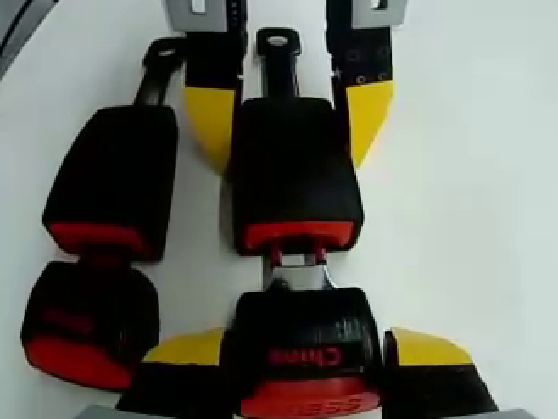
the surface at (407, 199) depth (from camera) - 0.171 metres
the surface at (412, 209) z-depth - 0.168 metres
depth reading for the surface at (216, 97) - 0.137 metres
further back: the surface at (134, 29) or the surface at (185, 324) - The surface at (134, 29)
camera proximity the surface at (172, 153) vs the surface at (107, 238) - The surface at (107, 238)
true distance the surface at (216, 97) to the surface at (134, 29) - 0.161 metres
